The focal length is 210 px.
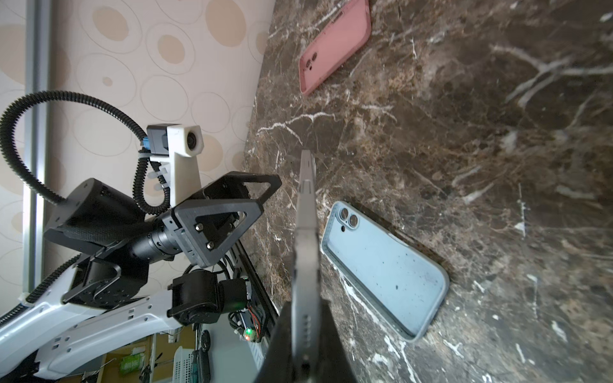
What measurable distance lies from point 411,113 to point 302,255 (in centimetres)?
21.4

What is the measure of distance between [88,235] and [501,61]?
39.6 centimetres

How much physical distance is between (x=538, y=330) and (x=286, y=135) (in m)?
0.399

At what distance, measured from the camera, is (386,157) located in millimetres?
242

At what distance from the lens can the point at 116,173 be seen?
0.545 meters

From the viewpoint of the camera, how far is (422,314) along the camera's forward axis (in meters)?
0.193

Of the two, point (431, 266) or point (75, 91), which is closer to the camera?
point (431, 266)

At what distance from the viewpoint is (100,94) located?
487 mm

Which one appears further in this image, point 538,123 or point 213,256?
point 213,256

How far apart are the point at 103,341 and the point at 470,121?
56.1 cm

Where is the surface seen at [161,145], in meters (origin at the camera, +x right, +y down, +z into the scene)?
(-0.149, -0.043, 0.220)

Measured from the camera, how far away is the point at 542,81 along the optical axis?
0.148 m

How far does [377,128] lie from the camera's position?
256 millimetres

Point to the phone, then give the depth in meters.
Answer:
(387, 271), 0.224 meters

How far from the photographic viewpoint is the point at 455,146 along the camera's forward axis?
7.39 inches

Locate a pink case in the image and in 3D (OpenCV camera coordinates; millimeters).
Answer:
[334, 46], at (44, -208, 332)

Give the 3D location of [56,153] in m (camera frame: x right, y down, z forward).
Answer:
(-0.556, -0.077, 0.475)

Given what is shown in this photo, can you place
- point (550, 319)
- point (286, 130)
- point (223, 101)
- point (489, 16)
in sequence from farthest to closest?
1. point (223, 101)
2. point (286, 130)
3. point (489, 16)
4. point (550, 319)

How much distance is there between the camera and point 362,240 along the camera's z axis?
25.4 cm
